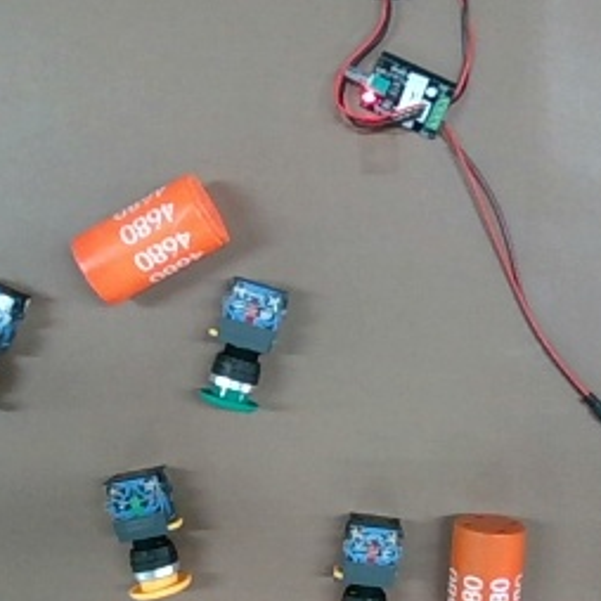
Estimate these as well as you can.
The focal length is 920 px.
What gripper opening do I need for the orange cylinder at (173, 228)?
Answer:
The orange cylinder at (173, 228) has a width of 1.7 in.
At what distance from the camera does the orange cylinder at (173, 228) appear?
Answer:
The range from the camera to the orange cylinder at (173, 228) is 20.4 in.
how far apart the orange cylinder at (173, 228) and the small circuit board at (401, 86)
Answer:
As the crow flies, the orange cylinder at (173, 228) to the small circuit board at (401, 86) is 6.2 in.
